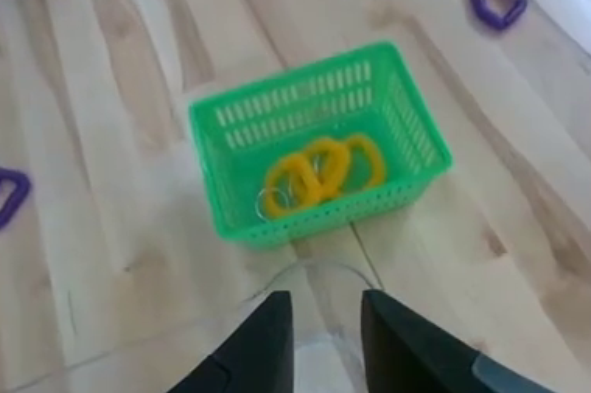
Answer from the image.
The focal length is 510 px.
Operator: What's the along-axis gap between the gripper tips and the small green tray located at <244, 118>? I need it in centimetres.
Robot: Approx. 28.6cm.
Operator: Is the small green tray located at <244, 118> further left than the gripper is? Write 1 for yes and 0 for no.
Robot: 1
